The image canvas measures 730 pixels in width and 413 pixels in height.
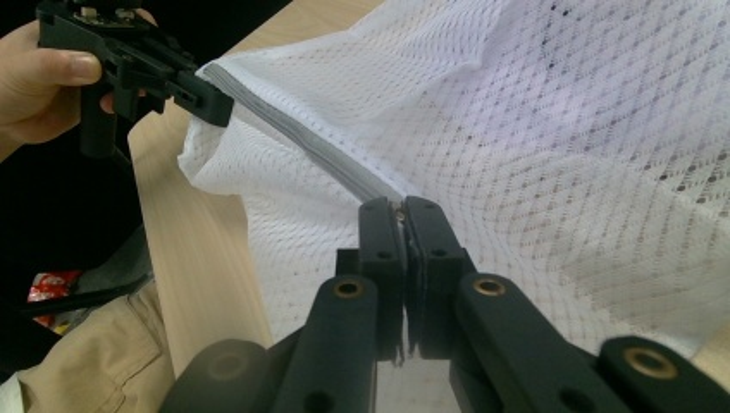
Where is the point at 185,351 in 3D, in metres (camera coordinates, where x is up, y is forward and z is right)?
(-0.086, 0.218, -0.105)

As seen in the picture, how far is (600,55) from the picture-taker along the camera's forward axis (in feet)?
0.522

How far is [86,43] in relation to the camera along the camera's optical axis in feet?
0.748

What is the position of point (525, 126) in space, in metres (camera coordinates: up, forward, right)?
(0.039, 0.183, 0.079)

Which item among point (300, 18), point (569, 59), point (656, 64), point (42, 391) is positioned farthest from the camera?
point (300, 18)

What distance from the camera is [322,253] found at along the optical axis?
0.584 feet

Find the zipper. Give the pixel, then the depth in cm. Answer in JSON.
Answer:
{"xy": [302, 136], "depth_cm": 17.4}

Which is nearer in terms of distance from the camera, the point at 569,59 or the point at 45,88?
the point at 569,59

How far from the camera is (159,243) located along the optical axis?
0.975 feet

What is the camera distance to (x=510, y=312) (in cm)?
6.2

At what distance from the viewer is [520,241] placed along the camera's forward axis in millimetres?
164

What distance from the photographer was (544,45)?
17.6 cm

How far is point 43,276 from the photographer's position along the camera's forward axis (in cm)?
141.9

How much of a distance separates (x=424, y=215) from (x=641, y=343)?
0.164 feet

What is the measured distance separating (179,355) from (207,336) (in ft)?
0.067

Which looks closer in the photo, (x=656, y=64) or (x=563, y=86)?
(x=656, y=64)

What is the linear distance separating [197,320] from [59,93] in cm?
18.9

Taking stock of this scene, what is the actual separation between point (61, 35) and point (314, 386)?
285 millimetres
